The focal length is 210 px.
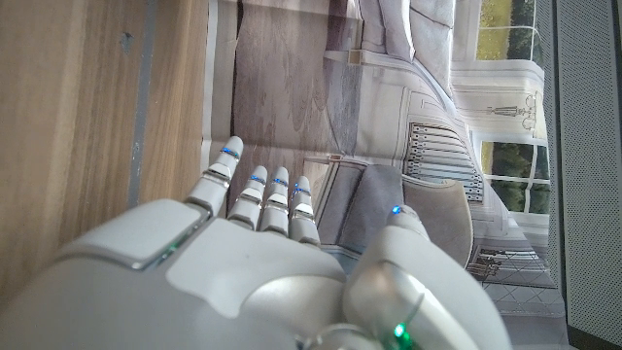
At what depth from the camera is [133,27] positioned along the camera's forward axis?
0.643 feet

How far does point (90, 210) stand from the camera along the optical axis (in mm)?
162

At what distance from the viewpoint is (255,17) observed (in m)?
0.403

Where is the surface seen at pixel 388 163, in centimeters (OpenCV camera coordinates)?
(16.7, -3.1, 44.1)

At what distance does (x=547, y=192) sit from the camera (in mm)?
561

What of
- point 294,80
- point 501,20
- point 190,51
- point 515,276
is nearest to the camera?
point 190,51

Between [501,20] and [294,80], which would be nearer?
[294,80]

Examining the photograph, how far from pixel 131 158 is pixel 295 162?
0.862ft

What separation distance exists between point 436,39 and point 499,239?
0.475 meters

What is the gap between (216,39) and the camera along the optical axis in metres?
0.401

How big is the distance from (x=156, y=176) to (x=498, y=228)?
64.9 centimetres

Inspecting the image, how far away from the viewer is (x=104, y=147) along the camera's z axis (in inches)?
6.75

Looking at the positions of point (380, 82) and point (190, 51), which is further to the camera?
point (380, 82)

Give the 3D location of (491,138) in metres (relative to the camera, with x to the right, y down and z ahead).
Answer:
(0.487, -0.102, 0.569)

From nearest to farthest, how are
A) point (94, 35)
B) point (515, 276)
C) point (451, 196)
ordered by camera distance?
point (94, 35) < point (451, 196) < point (515, 276)

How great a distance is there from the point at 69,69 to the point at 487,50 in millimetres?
789

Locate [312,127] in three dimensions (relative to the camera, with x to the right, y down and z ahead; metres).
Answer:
(0.011, -0.095, 0.420)

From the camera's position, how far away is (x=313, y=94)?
16.35 inches

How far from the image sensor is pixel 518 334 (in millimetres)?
530

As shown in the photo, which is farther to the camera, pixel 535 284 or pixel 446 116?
pixel 535 284

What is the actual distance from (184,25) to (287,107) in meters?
0.189

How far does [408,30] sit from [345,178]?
0.361 meters

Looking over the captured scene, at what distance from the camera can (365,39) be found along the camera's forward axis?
417 millimetres
